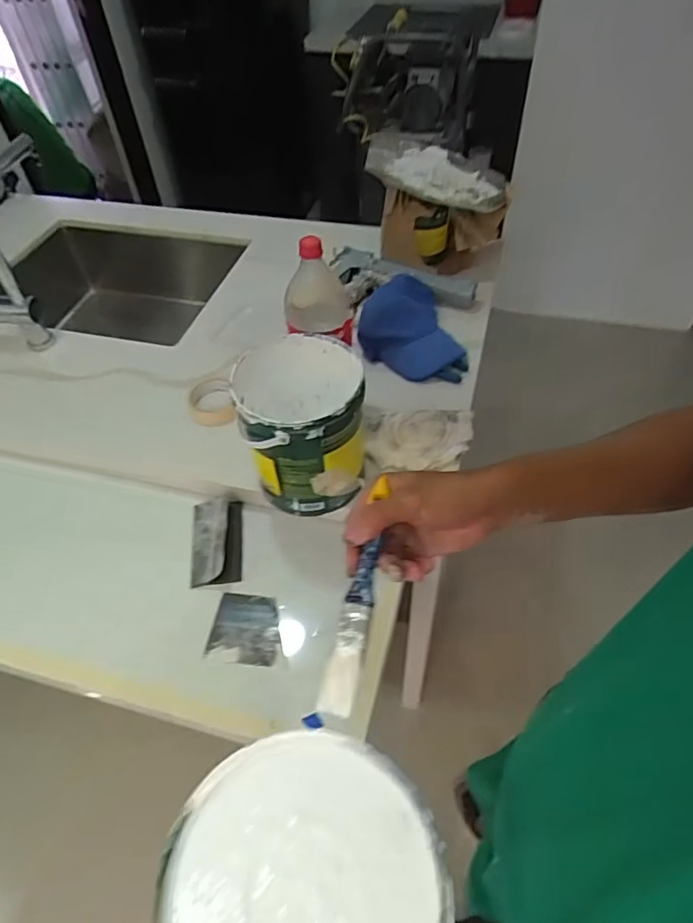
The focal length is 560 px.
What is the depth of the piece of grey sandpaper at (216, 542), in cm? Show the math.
Opposite edges: (216, 497), (216, 585)
Physical size parallel to the image plane ≈ 13.2 cm
Size in pixels = 585 - 497 = 88 px
Distance from the camera = focal length * physical size / size in pixels = 560 * 13.2 / 88 = 84.0 cm
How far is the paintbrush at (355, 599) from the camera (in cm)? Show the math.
Opposite edges: (385, 475), (323, 724)
Physical size parallel to the image plane ≈ 19.2 cm
Size in pixels = sqrt((385 - 323)^2 + (724 - 475)^2) = 257 px
Distance from the camera = focal length * physical size / size in pixels = 560 * 19.2 / 257 = 41.8 cm
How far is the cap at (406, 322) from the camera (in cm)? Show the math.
Opposite edges: (360, 349), (465, 349)
Physical size parallel to the image plane ≈ 19.6 cm
Size in pixels = 465 - 360 = 105 px
Distance from the camera = focal length * physical size / size in pixels = 560 * 19.6 / 105 = 104.5 cm
